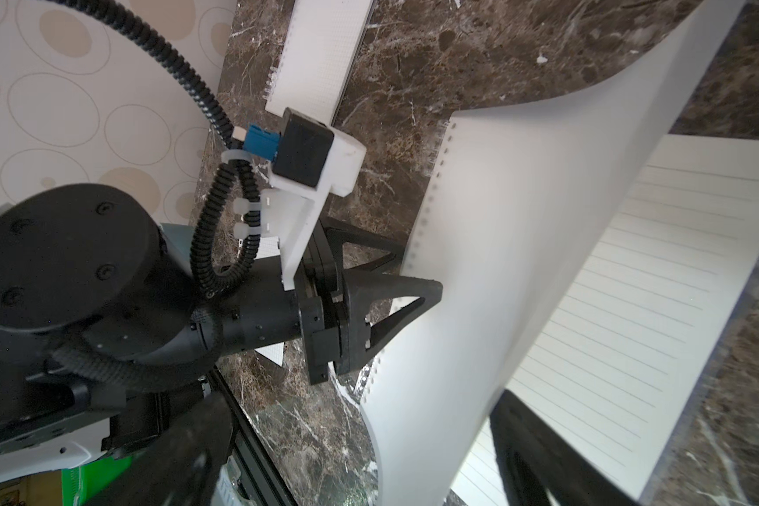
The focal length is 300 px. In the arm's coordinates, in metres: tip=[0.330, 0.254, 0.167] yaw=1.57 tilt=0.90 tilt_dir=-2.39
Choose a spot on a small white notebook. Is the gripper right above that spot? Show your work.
Small white notebook: pixel (605, 377)
Where the gripper would land: (499, 343)
Gap right in the image ~ 0.058 m
Gap up in the image ~ -0.012 m
Image right, in the arm's axes = (cos(yaw), sin(yaw)) = (cos(1.57), sin(1.57)) = (0.001, 1.000)
Image up, in the arm's axes = (-sin(yaw), cos(yaw)) = (-1.000, 0.001)
Move = gap right * image right + gap up * image up = 0.058 * (0.001, 1.000) + (-0.012) * (-1.000, 0.001) = (0.012, 0.058) m
New position = tip + move = (0.330, 0.254) + (0.012, 0.058) = (0.342, 0.312) m
Distance to move = sqrt(0.012**2 + 0.058**2) = 0.059 m
Lined up (within 0.02 m)? 0.059 >= 0.02, so no
